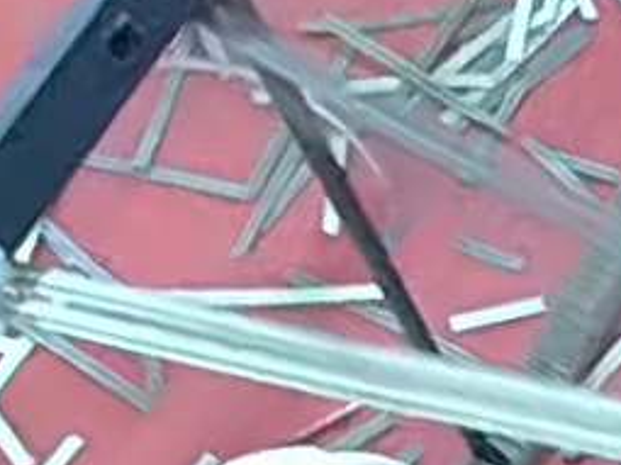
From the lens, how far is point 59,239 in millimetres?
785

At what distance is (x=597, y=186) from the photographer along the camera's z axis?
80.5 cm

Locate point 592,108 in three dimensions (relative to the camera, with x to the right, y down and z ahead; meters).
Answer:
(0.153, -0.067, 0.825)

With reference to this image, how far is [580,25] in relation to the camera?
84.3 centimetres

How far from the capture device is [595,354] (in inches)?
30.36

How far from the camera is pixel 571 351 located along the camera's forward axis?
2.529ft

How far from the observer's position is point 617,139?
32.12 inches

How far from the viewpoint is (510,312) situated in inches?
30.52

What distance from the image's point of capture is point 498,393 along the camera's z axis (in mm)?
411

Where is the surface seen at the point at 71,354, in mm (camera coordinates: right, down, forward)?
(-116, 60, 760)

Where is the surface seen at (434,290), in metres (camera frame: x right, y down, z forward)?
(0.063, 0.030, 0.777)

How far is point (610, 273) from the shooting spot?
0.771 m
